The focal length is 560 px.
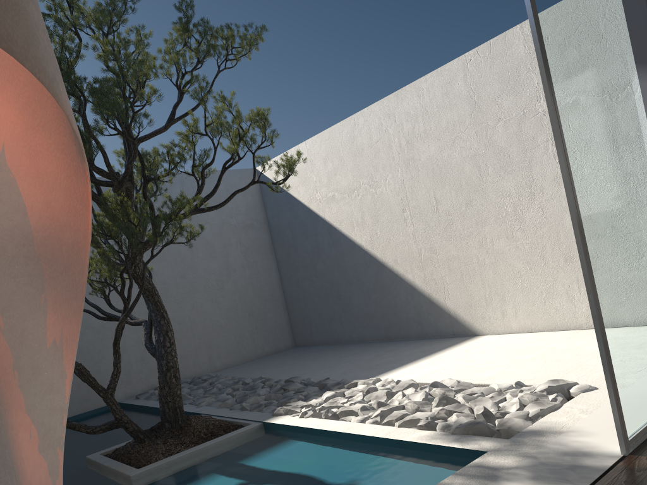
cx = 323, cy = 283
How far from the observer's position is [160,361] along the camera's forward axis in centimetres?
407

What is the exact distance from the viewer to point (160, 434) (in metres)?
4.04

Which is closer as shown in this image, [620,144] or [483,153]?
[620,144]

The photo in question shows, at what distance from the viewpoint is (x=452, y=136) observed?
565 centimetres

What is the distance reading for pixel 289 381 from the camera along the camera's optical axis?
17.8ft

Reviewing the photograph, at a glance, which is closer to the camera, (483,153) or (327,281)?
(483,153)

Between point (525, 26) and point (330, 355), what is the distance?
13.1ft

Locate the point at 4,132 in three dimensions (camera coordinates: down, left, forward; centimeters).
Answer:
(-8, 18, 31)

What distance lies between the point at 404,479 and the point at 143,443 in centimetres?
215

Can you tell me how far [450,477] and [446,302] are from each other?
3.82 m

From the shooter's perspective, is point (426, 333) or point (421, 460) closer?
point (421, 460)

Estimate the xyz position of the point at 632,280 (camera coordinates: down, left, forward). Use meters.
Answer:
(-0.01, -1.38, 2.49)

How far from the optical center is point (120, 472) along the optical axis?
3.68 metres

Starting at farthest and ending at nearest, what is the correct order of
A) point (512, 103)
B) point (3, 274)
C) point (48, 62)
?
point (512, 103)
point (3, 274)
point (48, 62)

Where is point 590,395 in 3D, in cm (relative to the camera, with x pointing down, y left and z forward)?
(62, -148, 310)

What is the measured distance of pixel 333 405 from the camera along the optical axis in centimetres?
404

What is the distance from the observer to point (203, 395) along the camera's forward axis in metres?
5.66

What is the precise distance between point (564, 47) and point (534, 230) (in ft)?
9.77

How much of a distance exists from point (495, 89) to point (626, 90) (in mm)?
2641

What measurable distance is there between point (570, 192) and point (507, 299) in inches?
134

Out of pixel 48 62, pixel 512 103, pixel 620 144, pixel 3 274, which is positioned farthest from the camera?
pixel 512 103

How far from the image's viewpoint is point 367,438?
3.26m

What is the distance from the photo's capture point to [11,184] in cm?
32
